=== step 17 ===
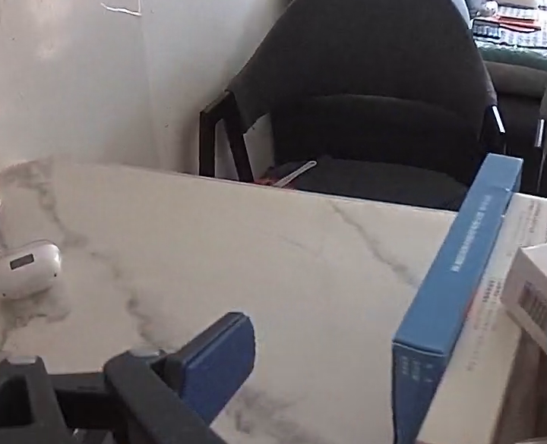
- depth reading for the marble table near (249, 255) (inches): 17.1
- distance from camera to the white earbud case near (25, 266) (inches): 15.8
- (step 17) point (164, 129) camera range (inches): 34.8
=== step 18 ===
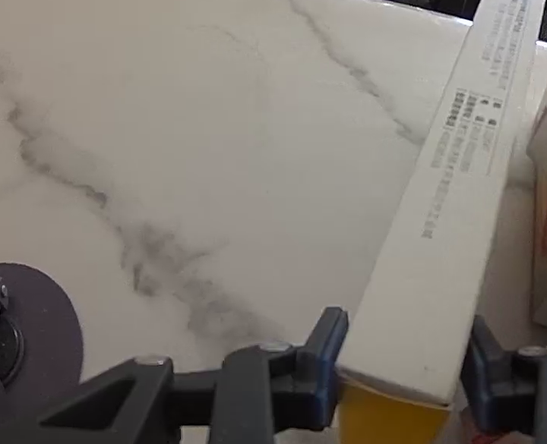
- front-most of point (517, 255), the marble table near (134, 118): point (517, 255)
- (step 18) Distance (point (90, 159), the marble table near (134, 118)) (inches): 1.3
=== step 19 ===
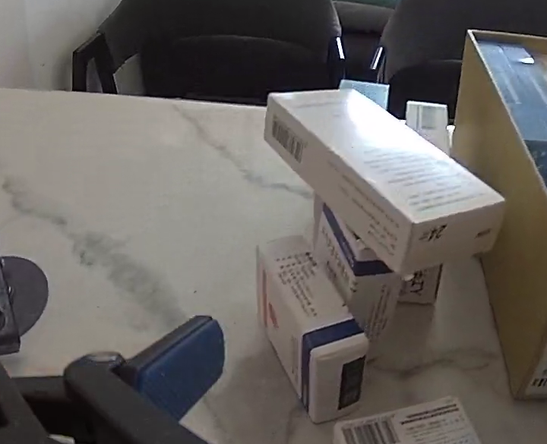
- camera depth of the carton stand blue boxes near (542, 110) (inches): 12.8
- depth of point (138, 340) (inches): 12.7
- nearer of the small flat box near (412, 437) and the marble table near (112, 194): small flat box
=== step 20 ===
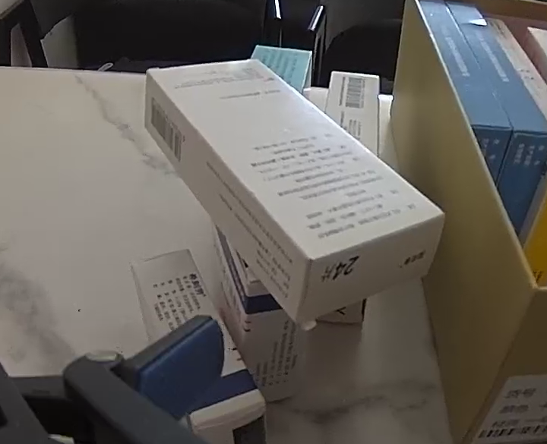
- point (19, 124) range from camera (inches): 16.7
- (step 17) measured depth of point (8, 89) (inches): 22.6
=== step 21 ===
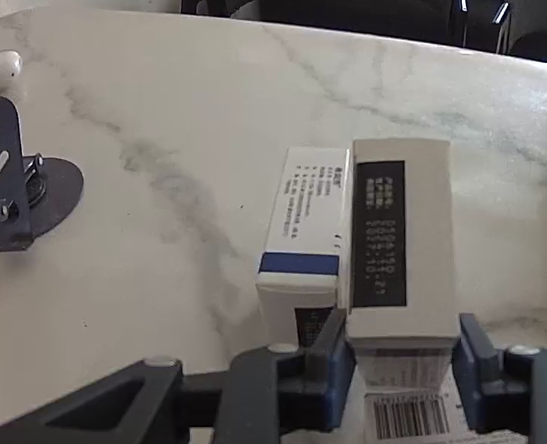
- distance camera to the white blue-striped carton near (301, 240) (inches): 8.0
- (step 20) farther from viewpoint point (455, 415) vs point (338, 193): point (455, 415)
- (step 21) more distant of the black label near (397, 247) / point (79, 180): point (79, 180)
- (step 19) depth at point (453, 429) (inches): 9.6
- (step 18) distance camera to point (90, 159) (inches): 10.6
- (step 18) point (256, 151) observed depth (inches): 10.8
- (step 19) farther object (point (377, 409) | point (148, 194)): point (148, 194)
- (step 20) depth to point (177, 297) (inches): 9.0
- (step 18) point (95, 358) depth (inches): 8.3
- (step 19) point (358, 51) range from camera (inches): 46.3
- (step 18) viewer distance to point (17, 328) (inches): 8.4
